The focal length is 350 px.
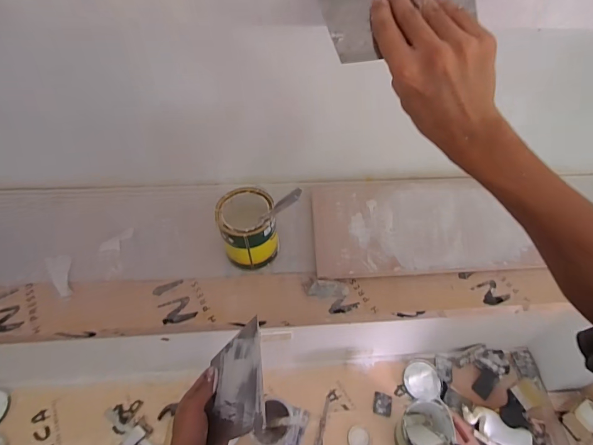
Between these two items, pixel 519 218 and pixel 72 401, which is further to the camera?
pixel 72 401

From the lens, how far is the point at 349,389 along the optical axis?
5.329 ft

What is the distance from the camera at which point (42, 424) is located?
5.140 ft

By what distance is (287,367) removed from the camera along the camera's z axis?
1669mm

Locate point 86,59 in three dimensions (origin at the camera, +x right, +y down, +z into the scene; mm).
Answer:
(-429, -338, 724)

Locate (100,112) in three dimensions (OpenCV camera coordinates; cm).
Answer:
(-42.3, -24.2, 77.4)

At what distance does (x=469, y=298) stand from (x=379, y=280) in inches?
6.99

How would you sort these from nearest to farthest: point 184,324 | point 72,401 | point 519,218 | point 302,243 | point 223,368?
point 519,218, point 223,368, point 184,324, point 302,243, point 72,401

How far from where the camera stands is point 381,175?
2.718ft

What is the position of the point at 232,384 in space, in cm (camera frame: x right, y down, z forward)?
(-8.0, 20.8, 47.6)

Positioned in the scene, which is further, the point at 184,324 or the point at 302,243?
the point at 302,243

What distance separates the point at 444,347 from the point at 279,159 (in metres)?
1.39

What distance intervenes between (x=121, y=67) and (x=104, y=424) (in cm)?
146.3

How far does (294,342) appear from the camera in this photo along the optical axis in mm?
1712

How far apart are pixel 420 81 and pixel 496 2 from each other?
15.9 centimetres

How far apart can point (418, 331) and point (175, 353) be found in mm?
1158

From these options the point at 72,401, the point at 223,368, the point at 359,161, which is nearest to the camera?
the point at 223,368

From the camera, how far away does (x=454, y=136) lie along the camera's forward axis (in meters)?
0.27

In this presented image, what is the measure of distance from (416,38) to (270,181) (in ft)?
1.97

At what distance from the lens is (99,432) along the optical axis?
154.6 centimetres

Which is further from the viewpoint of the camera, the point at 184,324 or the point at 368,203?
the point at 368,203

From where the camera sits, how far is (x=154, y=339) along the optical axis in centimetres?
174.6

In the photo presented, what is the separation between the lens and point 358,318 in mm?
656
